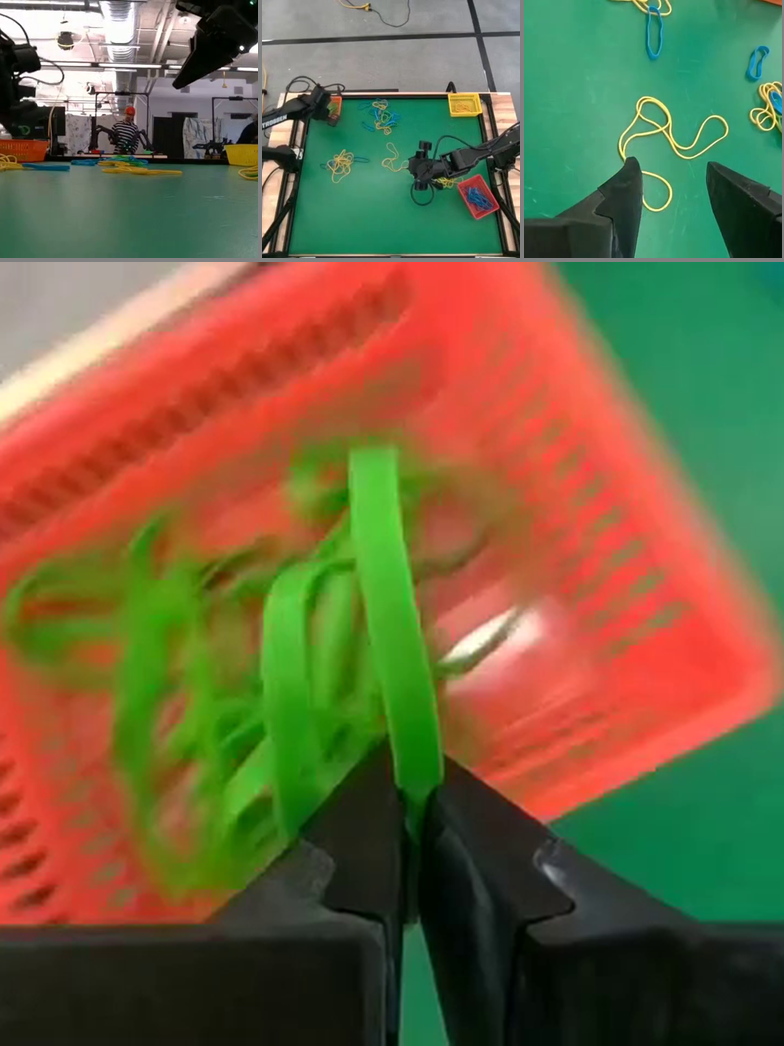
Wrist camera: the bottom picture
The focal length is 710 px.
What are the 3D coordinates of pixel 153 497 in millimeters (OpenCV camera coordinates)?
(-57, -37, 165)

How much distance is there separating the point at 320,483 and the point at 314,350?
0.103 feet

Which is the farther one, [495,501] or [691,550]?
[495,501]

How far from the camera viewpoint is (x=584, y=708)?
6.46 inches

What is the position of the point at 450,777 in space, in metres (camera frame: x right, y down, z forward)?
(0.007, 0.016, 0.094)

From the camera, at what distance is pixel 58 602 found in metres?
0.173

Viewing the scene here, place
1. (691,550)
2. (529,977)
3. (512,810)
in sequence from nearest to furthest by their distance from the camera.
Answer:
(529,977)
(512,810)
(691,550)

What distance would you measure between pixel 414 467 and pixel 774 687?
94 millimetres

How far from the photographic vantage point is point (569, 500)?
15.5cm

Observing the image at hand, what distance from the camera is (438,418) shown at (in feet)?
0.583

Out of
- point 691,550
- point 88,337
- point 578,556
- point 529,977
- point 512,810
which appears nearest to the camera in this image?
point 529,977

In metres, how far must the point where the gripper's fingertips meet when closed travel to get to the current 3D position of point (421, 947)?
0.074

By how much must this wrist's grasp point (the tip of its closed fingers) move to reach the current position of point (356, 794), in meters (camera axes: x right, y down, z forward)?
(-0.006, -0.003, -0.023)

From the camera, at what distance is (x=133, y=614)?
0.173 metres

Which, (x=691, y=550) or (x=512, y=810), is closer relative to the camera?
(x=512, y=810)

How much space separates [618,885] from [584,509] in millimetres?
101

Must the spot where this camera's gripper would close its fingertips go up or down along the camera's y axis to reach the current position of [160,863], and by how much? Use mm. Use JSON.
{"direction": "down", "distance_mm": 31}

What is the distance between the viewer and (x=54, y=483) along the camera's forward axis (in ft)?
0.492

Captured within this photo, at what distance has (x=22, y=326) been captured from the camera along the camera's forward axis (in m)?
1.179

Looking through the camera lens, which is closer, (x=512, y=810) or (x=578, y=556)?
(x=512, y=810)

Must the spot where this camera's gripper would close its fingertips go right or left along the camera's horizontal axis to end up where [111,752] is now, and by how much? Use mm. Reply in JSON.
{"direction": "left", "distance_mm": 72}

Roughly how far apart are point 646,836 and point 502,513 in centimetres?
8.2

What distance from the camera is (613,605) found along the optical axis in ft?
0.515

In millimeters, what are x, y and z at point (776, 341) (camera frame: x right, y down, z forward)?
(92, -75, 176)

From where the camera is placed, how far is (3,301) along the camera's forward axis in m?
1.190

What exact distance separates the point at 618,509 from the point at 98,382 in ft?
0.348

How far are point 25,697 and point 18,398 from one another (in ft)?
0.287
